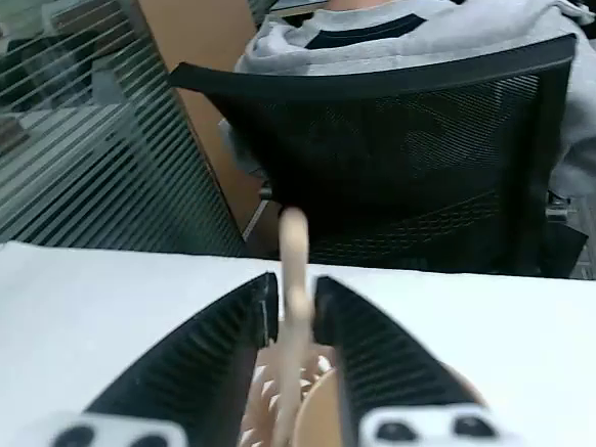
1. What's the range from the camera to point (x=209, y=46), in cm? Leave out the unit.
108.0
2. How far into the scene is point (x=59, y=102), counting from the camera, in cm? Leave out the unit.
81.9
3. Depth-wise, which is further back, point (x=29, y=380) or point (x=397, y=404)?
point (x=29, y=380)
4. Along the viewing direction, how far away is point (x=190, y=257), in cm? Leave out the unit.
55.0
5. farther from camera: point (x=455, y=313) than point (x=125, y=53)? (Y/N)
N
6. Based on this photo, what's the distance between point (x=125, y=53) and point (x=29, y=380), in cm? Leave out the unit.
68.6
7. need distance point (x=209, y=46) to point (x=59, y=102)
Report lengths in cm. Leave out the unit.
39.4
